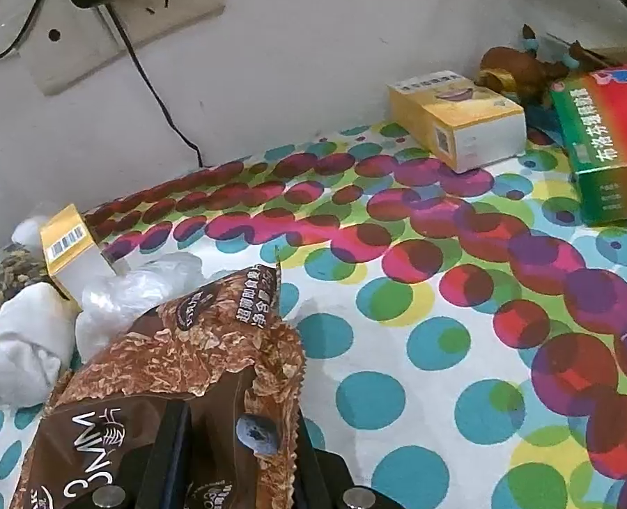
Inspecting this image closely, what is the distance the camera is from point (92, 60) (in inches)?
10.83

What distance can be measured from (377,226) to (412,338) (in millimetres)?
73

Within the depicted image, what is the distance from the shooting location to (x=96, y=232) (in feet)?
1.054

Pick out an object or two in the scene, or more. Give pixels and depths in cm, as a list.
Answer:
- yellow-white box [456,120]: 21.5 cm
- brown granola bag [164,371]: 13.4 cm

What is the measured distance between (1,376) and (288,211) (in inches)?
7.18

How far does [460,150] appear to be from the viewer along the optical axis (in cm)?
22.0

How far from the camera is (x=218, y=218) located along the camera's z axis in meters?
0.270

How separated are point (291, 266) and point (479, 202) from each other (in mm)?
103

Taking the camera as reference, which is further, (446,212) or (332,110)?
(332,110)

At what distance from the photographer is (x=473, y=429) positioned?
0.124 m

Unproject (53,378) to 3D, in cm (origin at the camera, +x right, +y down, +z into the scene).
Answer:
(-12.8, 6.0, 17.8)

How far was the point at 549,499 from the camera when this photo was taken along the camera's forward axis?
0.098 metres

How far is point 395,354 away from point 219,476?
8.7 cm

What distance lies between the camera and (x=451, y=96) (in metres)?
0.241

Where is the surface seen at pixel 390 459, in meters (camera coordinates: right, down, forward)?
(0.027, 0.064, 0.125)

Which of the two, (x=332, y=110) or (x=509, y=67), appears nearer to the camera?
(x=509, y=67)

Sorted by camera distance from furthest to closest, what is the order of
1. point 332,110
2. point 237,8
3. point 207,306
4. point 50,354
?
point 332,110 → point 237,8 → point 50,354 → point 207,306

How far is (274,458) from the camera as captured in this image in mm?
85
